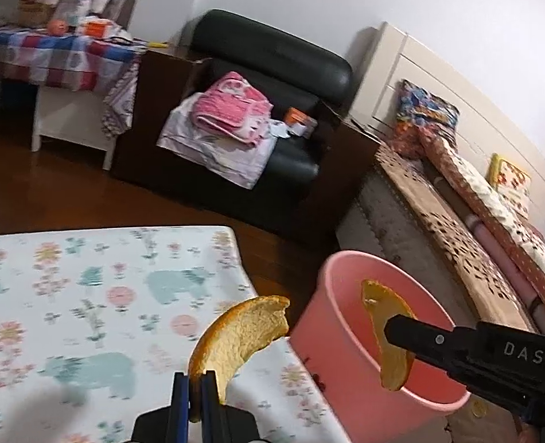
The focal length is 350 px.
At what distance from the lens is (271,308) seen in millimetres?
157

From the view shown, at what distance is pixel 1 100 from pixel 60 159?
768 millimetres

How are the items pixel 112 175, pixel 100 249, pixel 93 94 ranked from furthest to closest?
pixel 112 175
pixel 93 94
pixel 100 249

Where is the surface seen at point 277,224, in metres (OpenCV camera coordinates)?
(0.020, 0.012, 1.438)

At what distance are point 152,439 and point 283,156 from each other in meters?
1.266

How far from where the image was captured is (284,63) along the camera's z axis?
5.293 feet

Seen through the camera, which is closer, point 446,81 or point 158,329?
point 158,329

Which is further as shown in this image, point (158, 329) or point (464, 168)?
point (464, 168)

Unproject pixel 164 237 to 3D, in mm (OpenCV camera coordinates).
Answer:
(-105, 14, 336)

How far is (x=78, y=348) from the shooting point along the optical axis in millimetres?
207

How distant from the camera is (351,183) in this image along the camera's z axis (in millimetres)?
1365

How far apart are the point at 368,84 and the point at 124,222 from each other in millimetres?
1400

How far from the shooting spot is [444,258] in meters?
0.825

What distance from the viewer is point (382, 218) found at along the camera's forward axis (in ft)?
3.917

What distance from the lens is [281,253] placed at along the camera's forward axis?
138.3 cm

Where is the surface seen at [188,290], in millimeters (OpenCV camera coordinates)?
(-75, 61, 304)

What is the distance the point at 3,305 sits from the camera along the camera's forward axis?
0.654 ft

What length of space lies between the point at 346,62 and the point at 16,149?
1679 millimetres

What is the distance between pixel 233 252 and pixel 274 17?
174.2cm

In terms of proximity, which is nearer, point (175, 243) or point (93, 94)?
point (175, 243)

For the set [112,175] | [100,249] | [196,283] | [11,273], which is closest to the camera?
[11,273]

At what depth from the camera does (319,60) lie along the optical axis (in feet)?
5.452

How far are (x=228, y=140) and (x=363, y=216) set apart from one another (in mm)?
561
